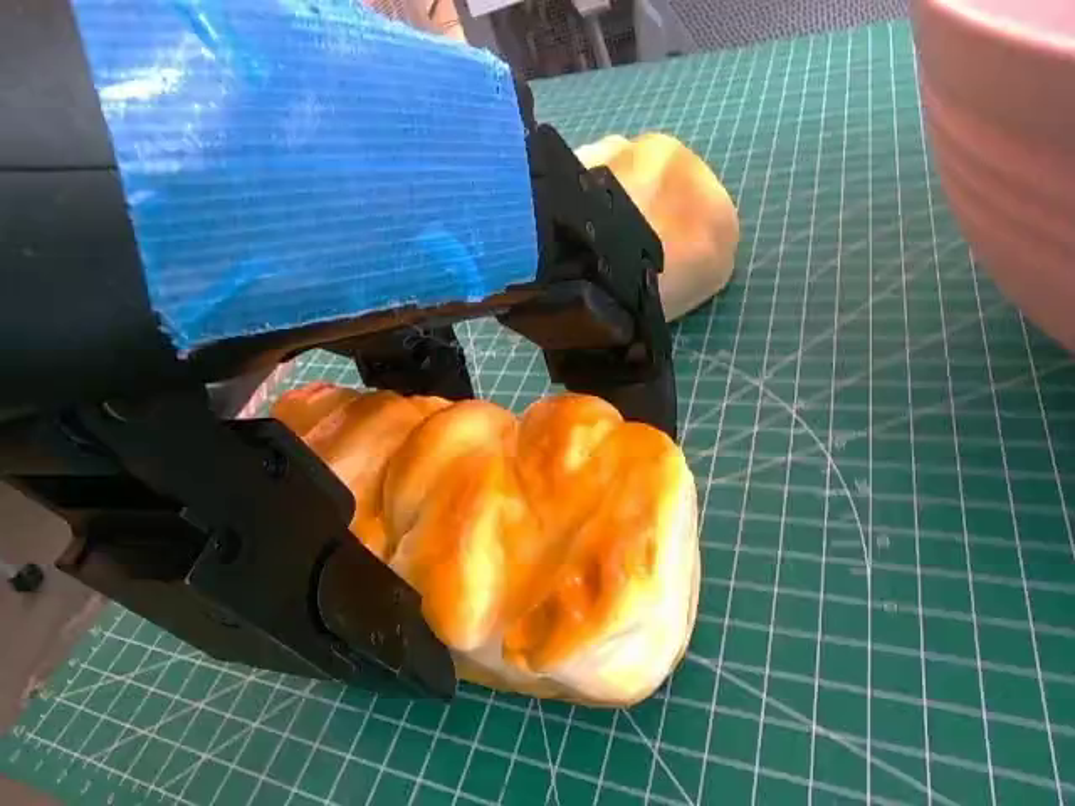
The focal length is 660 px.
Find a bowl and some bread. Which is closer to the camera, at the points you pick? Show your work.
Bowl: at (995, 57), depth ≈ 10.4 cm
Bread: at (669, 183), depth ≈ 20.8 cm
Comparison: 10.4 < 20.8
Closer to the camera: bowl
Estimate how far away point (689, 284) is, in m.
0.21
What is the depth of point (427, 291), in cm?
7.5
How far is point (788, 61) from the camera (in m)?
0.35
